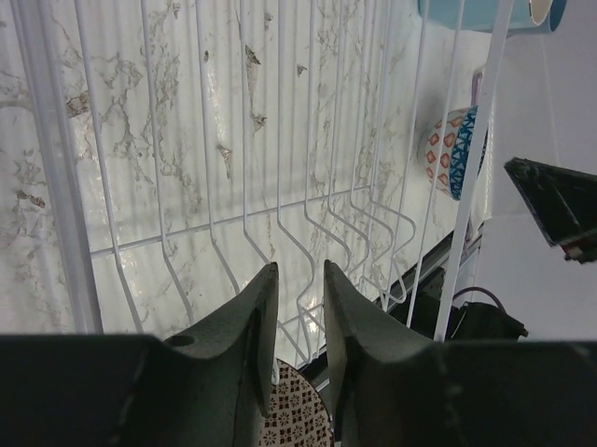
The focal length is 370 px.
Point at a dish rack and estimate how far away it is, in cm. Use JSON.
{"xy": [289, 168], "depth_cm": 30.8}
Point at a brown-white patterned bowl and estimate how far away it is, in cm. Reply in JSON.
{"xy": [297, 421], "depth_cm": 26.1}
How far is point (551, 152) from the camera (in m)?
0.639
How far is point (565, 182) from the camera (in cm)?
28.6
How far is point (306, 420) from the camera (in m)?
0.259
